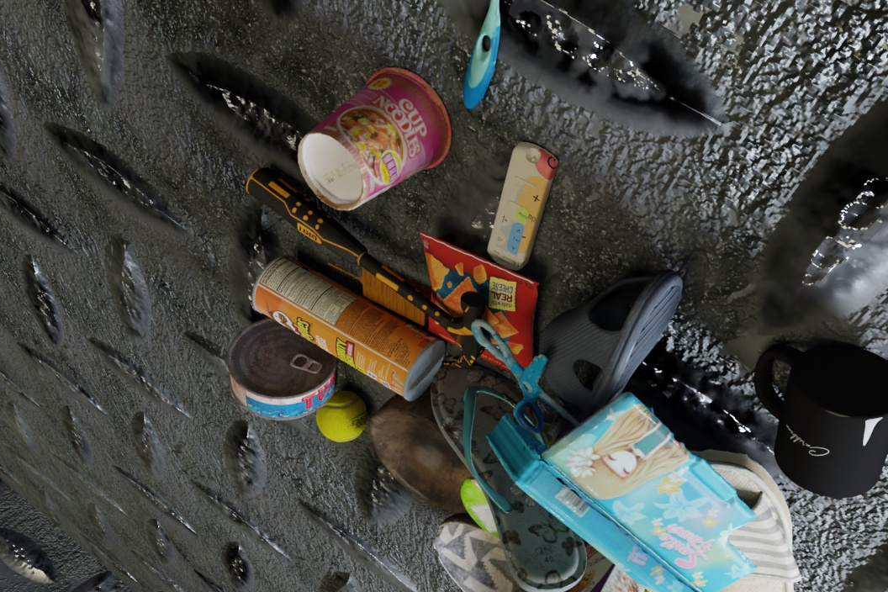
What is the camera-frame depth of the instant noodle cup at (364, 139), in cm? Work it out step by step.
Edges: (301, 174), (441, 100)
True size parallel to the image plane ≈ 13.5 cm
Apparent size = sqrt((441 - 301)^2 + (174 - 100)^2) = 158 px
Focal length ≈ 770 px
Depth = focal length * true size / apparent size = 770 * 13.5 / 158 = 65.8 cm
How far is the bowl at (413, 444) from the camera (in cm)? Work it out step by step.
Edges: (394, 396), (452, 512)
True size parallel to the image plane ≈ 15.3 cm
Apparent size = sqrt((452 - 394)^2 + (512 - 396)^2) = 130 px
Depth = focal length * true size / apparent size = 770 * 15.3 / 130 = 90.6 cm
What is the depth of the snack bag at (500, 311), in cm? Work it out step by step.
Edges: (421, 233), (527, 364)
True size parallel to the image plane ≈ 16.5 cm
Apparent size = sqrt((527 - 421)^2 + (364 - 233)^2) = 169 px
Depth = focal length * true size / apparent size = 770 * 16.5 / 169 = 75.2 cm
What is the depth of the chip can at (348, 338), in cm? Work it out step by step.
Edges: (260, 275), (434, 376)
True size parallel to the image plane ≈ 22.5 cm
Apparent size = sqrt((434 - 260)^2 + (376 - 275)^2) = 201 px
Depth = focal length * true size / apparent size = 770 * 22.5 / 201 = 86.2 cm
